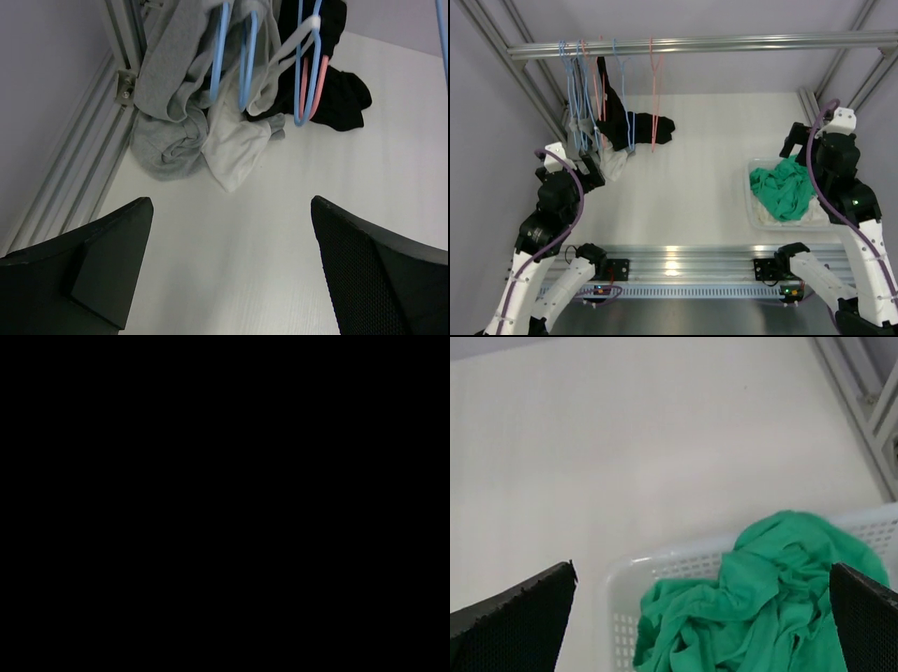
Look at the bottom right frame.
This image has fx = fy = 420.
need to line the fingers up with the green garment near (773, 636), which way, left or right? right
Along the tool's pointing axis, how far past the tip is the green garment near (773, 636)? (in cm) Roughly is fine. 6 cm
